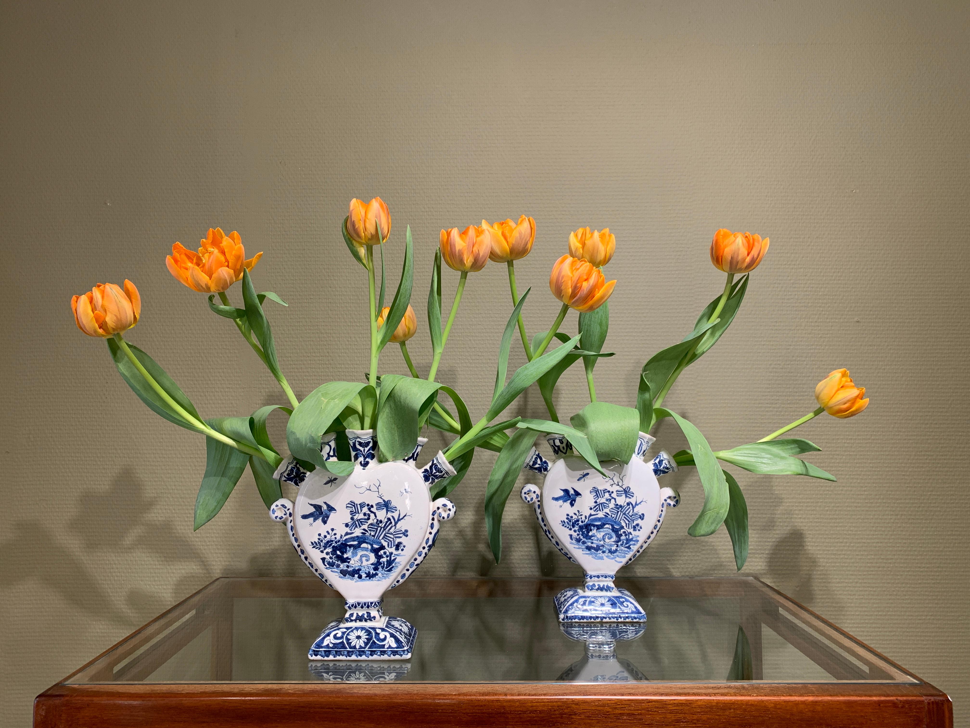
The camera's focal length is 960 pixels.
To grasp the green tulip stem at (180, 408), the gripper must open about 0.007 meters.
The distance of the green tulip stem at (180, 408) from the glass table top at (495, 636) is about 0.375 meters.
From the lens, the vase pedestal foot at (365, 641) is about 0.872 meters away.
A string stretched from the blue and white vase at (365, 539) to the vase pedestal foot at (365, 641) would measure 0.091 meters.
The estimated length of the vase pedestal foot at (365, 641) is 0.098 meters.
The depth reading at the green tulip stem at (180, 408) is 0.930 meters.
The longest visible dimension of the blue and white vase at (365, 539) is 0.210 meters.
